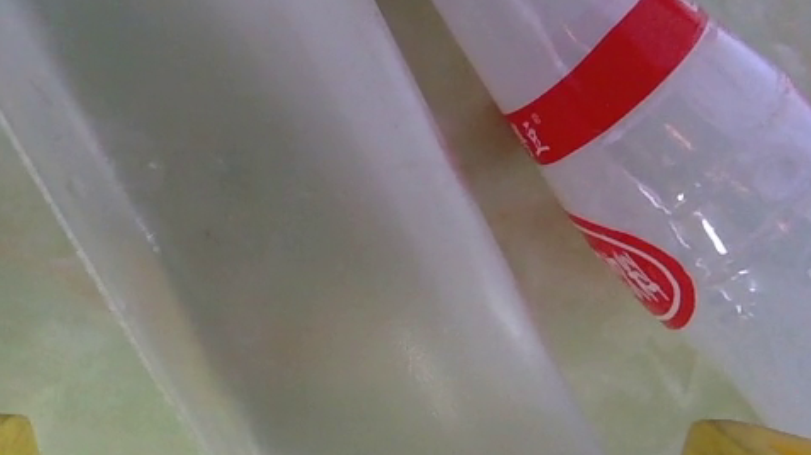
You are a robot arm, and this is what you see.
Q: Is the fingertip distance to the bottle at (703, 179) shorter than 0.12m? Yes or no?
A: yes
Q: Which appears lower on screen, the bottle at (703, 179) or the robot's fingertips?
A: the robot's fingertips
